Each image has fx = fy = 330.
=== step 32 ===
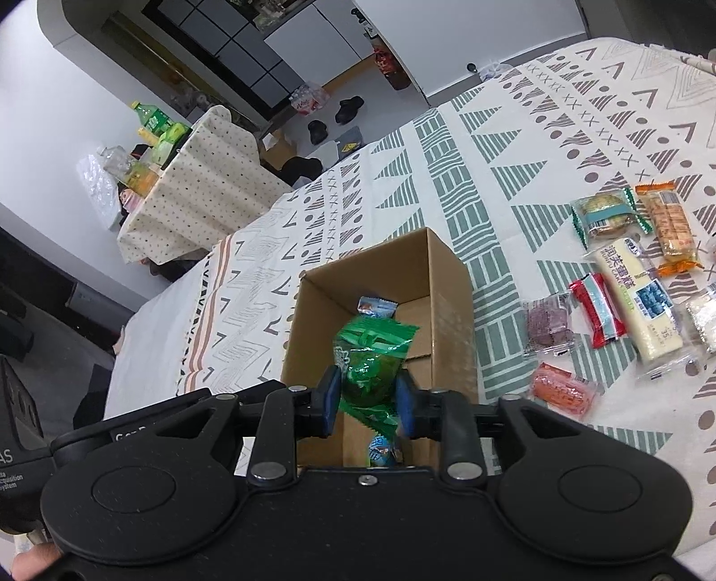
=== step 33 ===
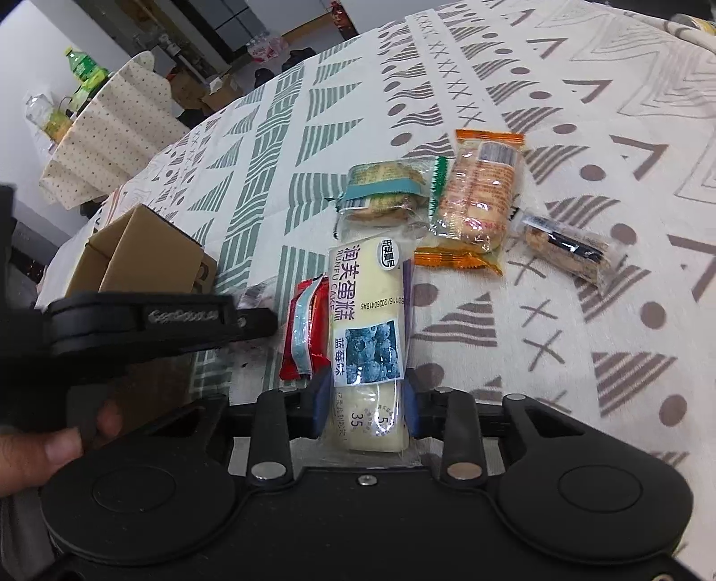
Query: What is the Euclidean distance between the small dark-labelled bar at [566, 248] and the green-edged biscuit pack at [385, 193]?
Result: 11.6 cm
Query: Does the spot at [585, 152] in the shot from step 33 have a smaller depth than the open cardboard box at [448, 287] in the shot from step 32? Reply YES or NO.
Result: YES
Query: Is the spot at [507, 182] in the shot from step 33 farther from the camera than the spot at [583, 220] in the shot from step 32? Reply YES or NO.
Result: NO
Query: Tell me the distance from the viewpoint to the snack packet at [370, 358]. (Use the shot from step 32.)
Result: 12.9 cm
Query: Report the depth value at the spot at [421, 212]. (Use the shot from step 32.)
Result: 45.1 cm
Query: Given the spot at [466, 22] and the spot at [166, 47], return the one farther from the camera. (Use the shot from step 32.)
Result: the spot at [166, 47]
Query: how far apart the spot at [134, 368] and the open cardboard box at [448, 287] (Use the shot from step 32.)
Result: 110.5 cm
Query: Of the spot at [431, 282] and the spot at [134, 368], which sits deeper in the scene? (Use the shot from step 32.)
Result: the spot at [134, 368]
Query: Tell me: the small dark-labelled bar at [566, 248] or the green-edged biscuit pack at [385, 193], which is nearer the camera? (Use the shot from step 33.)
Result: the small dark-labelled bar
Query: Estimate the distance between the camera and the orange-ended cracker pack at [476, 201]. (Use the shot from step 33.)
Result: 17.1 cm
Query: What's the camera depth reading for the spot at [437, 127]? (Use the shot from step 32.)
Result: 51.8 cm
